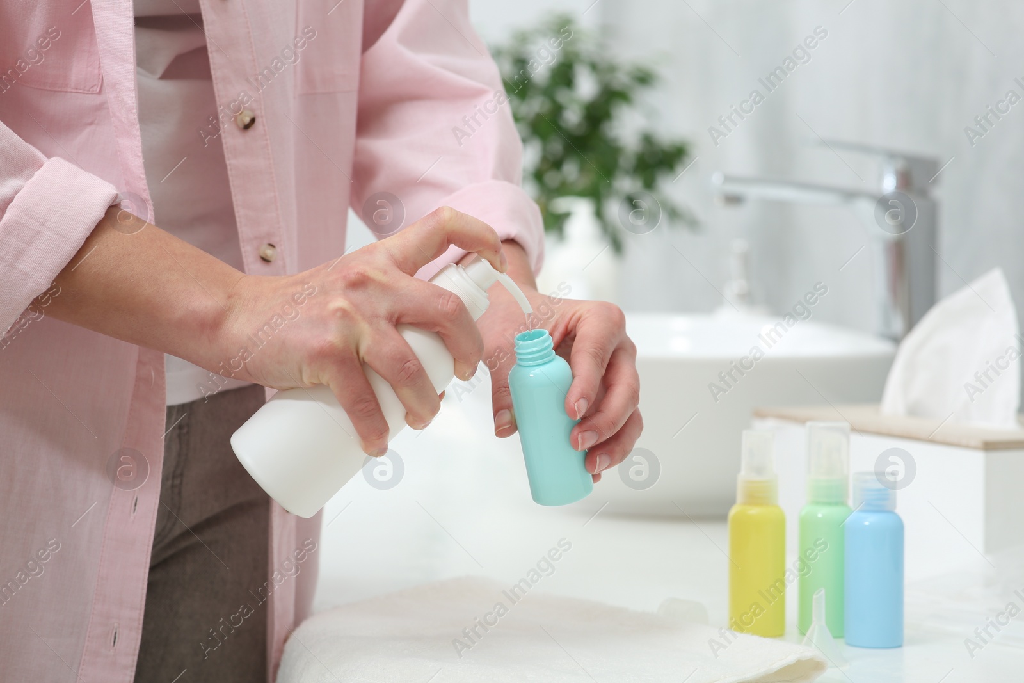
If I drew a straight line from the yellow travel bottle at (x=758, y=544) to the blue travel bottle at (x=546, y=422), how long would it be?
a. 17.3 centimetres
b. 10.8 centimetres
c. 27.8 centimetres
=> a
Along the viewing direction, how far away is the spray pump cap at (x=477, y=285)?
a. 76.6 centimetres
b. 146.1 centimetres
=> a
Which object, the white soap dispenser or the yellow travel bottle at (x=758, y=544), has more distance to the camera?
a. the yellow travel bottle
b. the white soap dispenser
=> a
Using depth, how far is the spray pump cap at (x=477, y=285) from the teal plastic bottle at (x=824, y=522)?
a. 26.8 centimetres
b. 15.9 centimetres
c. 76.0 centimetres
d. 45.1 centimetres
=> a
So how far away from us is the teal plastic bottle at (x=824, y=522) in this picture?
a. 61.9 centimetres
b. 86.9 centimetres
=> b
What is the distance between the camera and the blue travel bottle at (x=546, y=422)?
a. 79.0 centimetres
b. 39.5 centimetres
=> a
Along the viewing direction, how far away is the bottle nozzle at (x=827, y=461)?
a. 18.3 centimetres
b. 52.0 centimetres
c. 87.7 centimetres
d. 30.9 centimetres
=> c
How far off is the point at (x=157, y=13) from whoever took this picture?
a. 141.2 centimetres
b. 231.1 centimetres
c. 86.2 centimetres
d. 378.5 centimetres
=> c
